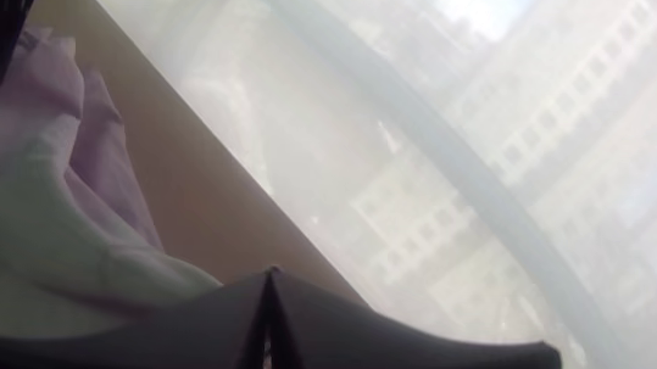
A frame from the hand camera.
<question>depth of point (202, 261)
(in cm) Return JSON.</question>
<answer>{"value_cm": 43.1}</answer>
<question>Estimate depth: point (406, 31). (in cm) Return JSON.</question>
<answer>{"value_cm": 64.3}</answer>
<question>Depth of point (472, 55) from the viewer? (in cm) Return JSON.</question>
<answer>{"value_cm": 61.3}</answer>
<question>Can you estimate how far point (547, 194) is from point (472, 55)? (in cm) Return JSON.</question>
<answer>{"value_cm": 25.1}</answer>
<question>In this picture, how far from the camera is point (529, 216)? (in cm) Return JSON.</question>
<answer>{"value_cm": 63.4}</answer>
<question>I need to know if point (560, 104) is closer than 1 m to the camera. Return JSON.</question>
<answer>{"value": true}</answer>
